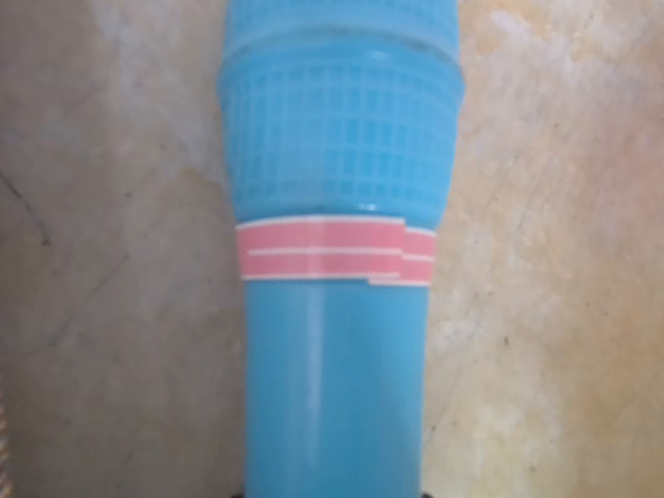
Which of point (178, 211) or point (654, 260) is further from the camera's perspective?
point (654, 260)

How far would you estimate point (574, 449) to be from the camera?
0.139m

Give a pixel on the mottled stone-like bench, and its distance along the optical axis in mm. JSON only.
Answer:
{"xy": [601, 231], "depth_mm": 147}

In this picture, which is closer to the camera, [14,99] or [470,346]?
[14,99]

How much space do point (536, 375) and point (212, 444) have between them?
0.099 meters

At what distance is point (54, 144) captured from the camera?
8.2 centimetres

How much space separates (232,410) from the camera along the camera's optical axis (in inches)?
3.69

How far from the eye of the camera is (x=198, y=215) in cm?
9.2

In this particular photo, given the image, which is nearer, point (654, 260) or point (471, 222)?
point (471, 222)

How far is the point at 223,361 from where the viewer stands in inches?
3.67

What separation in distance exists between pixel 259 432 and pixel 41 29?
8.1cm

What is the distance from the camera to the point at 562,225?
13.9cm

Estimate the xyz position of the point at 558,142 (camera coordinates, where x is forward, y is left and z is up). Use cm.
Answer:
(14.0, -7.3, 3.2)

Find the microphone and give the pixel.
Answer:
[338,329]

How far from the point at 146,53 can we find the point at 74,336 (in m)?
0.056

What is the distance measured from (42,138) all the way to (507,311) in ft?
0.406

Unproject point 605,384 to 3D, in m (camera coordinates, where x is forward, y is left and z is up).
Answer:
(0.145, -0.094, -0.044)

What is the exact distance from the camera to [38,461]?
7.8 cm

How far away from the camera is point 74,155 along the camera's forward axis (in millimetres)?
83
